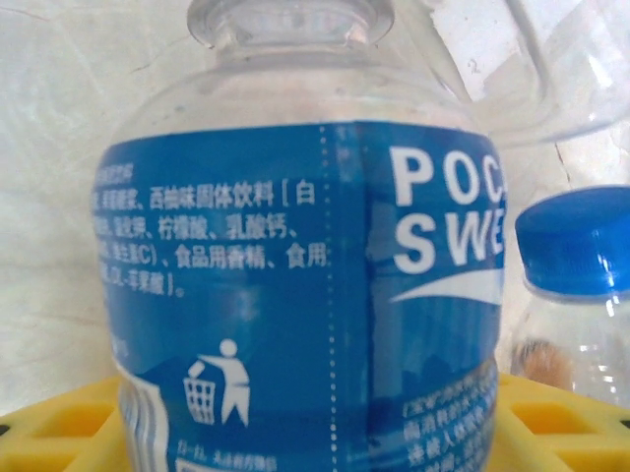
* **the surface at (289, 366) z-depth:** 2 inches
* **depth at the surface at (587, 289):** 4 inches
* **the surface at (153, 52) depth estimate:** 4 inches
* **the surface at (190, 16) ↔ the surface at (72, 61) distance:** 1 inch
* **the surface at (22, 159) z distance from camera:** 3 inches
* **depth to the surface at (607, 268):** 3 inches
